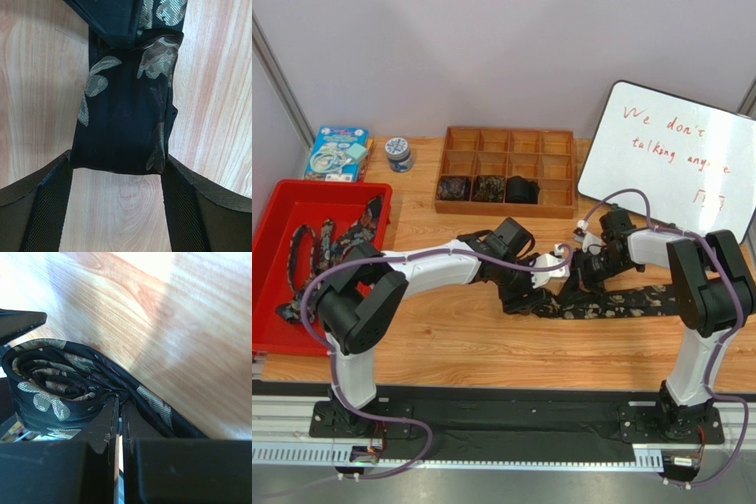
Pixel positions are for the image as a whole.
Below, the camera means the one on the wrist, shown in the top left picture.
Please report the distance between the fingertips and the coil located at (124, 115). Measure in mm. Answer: 47 millimeters.
